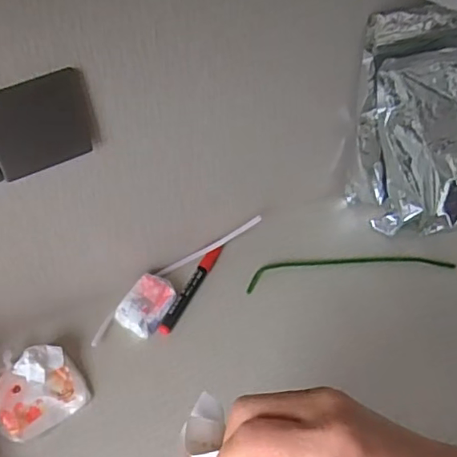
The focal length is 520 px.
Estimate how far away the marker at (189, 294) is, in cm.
68.6
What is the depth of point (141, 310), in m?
0.656
